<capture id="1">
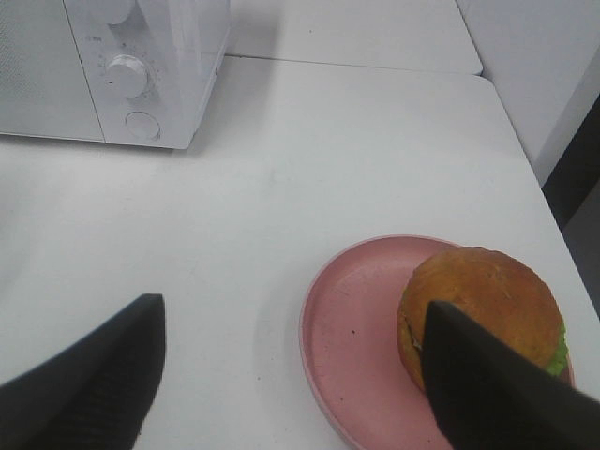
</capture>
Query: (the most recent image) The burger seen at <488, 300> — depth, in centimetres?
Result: About 30 cm.
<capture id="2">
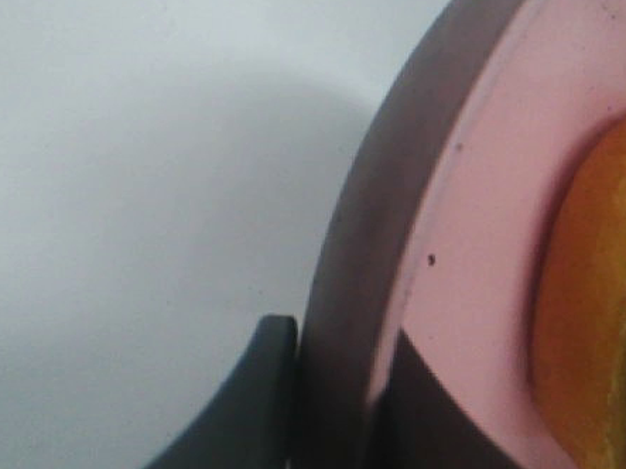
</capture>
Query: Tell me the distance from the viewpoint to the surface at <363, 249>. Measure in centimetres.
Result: About 9 cm.
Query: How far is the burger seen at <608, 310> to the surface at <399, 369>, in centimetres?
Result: About 7 cm.
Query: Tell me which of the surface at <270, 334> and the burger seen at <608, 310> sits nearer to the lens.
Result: The surface at <270, 334>.
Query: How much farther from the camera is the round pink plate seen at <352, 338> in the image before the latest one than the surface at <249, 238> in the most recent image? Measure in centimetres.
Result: 10 cm.
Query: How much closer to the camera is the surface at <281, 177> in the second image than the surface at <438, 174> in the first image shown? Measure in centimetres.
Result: 25 cm.
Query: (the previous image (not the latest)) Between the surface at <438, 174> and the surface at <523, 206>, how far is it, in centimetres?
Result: About 10 cm.
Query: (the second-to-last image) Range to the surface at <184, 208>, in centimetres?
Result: About 49 cm.
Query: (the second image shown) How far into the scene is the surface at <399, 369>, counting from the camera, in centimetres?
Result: About 10 cm.
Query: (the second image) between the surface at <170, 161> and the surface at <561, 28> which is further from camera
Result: The surface at <170, 161>.
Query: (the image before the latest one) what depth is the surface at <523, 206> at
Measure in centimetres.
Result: About 51 cm.
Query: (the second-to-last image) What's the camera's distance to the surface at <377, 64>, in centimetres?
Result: About 71 cm.
